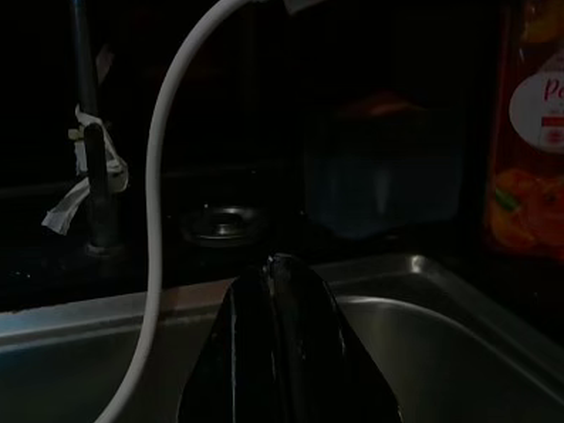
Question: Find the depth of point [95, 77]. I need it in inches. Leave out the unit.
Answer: 17.3

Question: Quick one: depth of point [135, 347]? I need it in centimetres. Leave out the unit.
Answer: 44.5

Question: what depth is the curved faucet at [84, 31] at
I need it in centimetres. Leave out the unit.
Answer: 42.0

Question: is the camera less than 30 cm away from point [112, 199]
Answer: No

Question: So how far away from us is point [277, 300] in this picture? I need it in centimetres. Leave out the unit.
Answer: 8.9

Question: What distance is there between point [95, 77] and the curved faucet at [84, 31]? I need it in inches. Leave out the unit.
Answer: 1.4

